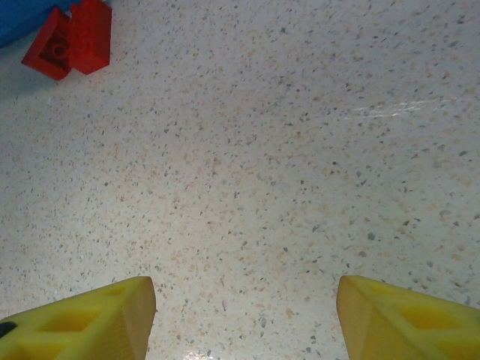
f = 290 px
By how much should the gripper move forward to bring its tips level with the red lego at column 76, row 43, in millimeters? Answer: Around 225 mm
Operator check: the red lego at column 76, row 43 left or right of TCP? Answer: Left
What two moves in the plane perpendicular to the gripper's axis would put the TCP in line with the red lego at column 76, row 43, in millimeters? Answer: 153 mm left, then 69 mm up
